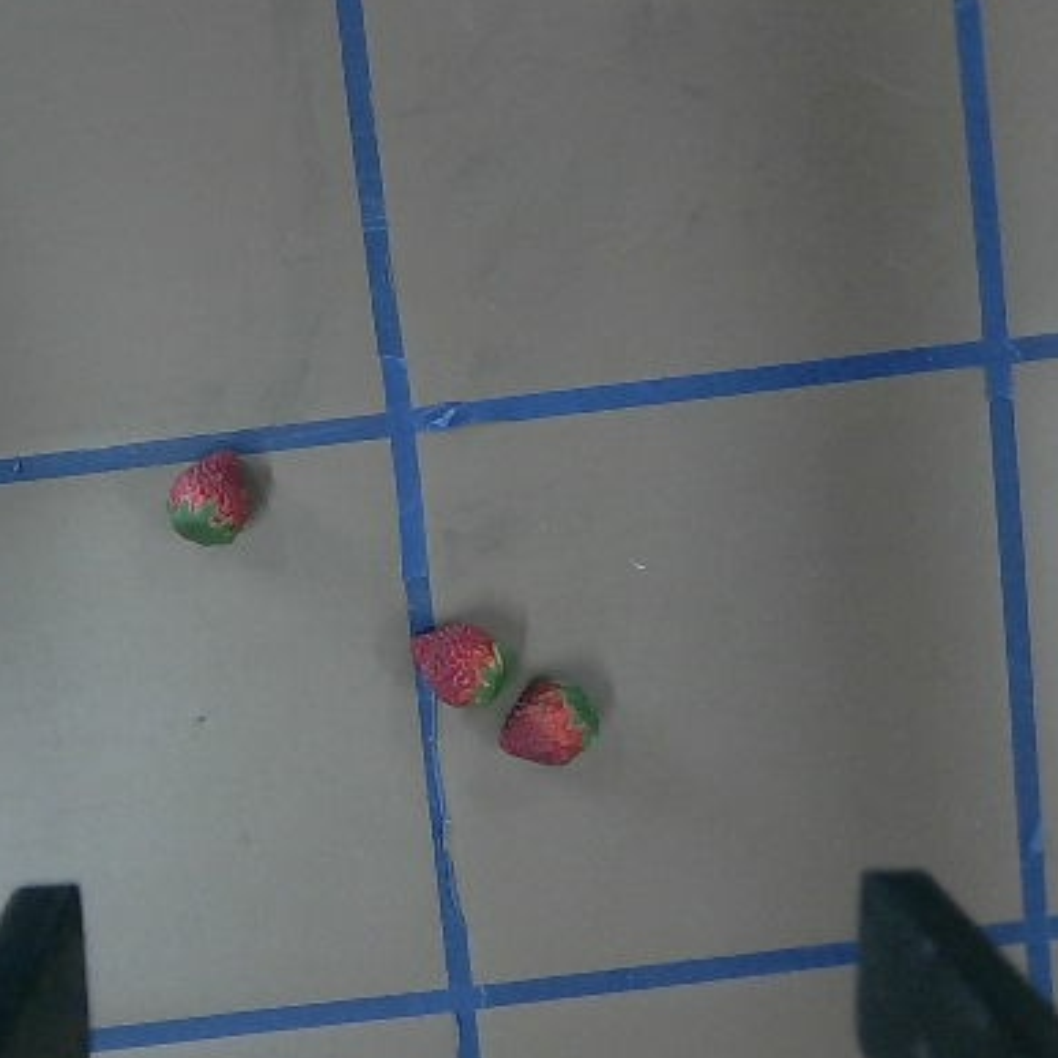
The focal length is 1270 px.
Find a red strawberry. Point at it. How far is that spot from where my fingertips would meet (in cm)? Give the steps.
Where the fingertips would meet: at (463, 906), depth ≈ 16.0 cm
Red strawberry: at (556, 720), depth ≈ 48.1 cm
Forward = object depth − fingertip depth = 48.1 − 16.0 = 32.1 cm
Right of the fingertips ≈ 6.0 cm
Down from the fingertips ≈ 4.5 cm
Distance = √(forward² + right² + down²) = √(32.1² + 6.0² + 4.5²) = 33.0 cm
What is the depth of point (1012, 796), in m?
0.51
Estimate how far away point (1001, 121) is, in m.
0.49
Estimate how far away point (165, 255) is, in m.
0.50
